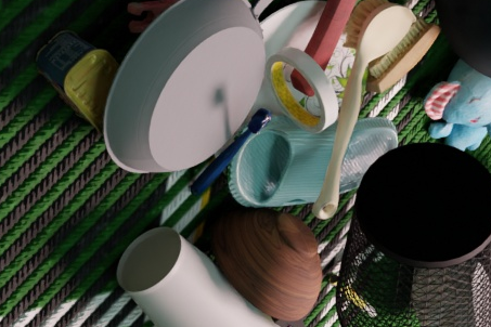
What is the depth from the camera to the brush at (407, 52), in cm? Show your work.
Edge pixels: (434, 24), (368, 92)
Actual size across the view: about 11.6 cm
Apparent size = sqrt((434 - 368)^2 + (92 - 24)^2) = 95 px
Focal length: about 990 px
Distance from the camera = focal length * actual size / apparent size = 990 * 11.6 / 95 = 120.9 cm
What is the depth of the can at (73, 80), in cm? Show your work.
Edge pixels: (35, 56), (102, 123)
Actual size across the view: about 8.7 cm
Apparent size = sqrt((102 - 35)^2 + (123 - 56)^2) = 95 px
Distance from the camera = focal length * actual size / apparent size = 990 * 8.7 / 95 = 90.7 cm
